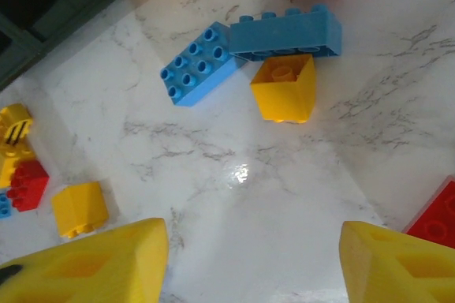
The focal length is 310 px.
**Question:** If you widened the canvas to add room next to the paler blue brick at column 195, row 69 on the side away from the long blue brick at column 286, row 33, which edge would you extend, left or right?
**Answer:** Left.

**Question:** Is the gripper's horizontal pixel coordinate smaller or larger than the flat red brick at column 454, row 217's, when x is measured from the left edge of the camera image?
**Answer:** Smaller.

**Question:** Turn the image a quarter turn anticlockwise: which of the flat red brick at column 454, row 217 or the paler blue brick at column 195, row 69 is then nearer the left-hand edge?
**Answer:** The paler blue brick.

**Question:** If the flat red brick at column 454, row 217 were nudged slightly to the right from the camera's view, would the flat red brick at column 454, row 217 and the long blue brick at column 286, row 33 end up closer together or further apart?
**Answer:** Further apart.

**Question:** To nest the yellow block at column 285, row 87 onto the paler blue brick at column 195, row 69, which horizontal direction must the yellow block at column 285, row 87 move as the camera sees it: right or left?
**Answer:** Left.

**Question:** Using screen coordinates where y increases downward, is the dy needed to move a cursor from the long blue brick at column 286, row 33 to the flat red brick at column 454, row 217 negative or positive?
**Answer:** Positive.

